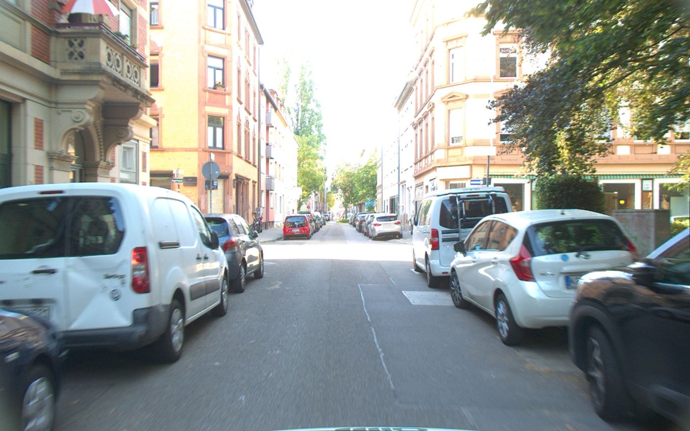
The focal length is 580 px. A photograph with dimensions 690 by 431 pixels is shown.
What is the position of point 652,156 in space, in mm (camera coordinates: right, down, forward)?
(15967, -2833, 30702)

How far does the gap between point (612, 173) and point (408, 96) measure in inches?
795

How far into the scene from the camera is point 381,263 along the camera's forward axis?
56.4 ft

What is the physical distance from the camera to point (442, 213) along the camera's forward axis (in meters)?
11.8

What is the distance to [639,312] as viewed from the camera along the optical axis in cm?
396

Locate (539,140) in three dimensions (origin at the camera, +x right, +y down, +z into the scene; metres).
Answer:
(4.14, -1.48, 12.71)

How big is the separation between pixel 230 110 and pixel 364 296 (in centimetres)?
2541

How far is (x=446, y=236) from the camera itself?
11641 mm

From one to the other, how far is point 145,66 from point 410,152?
107 feet

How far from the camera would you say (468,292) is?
29.9ft

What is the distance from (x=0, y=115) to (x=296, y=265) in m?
7.91

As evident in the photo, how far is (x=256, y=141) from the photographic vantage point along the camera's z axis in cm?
4417

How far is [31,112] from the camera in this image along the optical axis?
11.5 metres

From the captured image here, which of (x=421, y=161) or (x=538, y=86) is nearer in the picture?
(x=538, y=86)

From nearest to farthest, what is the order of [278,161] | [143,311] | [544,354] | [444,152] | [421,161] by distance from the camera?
[143,311], [544,354], [444,152], [421,161], [278,161]

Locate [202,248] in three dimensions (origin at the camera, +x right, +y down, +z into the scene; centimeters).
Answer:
(-185, 44, 724)

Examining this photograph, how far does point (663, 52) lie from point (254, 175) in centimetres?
3634

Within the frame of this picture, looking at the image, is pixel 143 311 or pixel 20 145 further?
pixel 20 145

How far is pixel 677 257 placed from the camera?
12.4ft

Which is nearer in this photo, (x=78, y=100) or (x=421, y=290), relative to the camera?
(x=421, y=290)

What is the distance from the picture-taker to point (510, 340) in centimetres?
684

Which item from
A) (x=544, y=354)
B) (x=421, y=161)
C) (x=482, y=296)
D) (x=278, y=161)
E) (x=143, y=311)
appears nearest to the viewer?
(x=143, y=311)

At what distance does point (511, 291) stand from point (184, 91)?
2916cm
